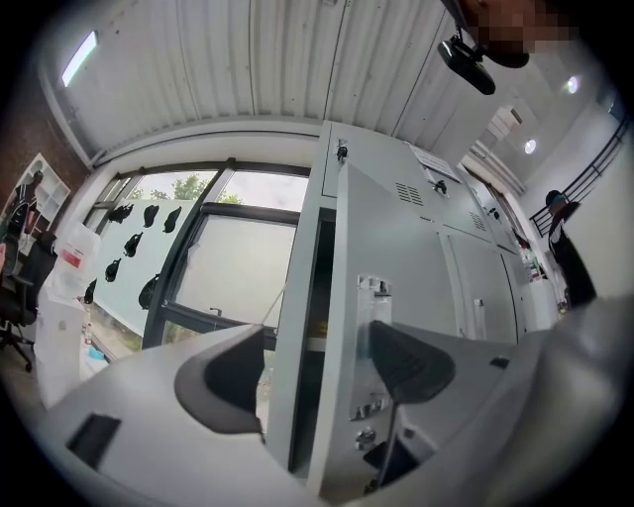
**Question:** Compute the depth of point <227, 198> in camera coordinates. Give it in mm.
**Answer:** 1224 mm

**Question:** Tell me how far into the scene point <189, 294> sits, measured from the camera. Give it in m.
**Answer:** 0.80 m

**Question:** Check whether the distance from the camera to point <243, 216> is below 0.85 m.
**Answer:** No

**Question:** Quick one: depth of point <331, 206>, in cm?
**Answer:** 26 cm

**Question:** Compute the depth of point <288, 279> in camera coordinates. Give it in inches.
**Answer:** 8 in

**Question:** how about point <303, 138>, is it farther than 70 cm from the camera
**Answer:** Yes

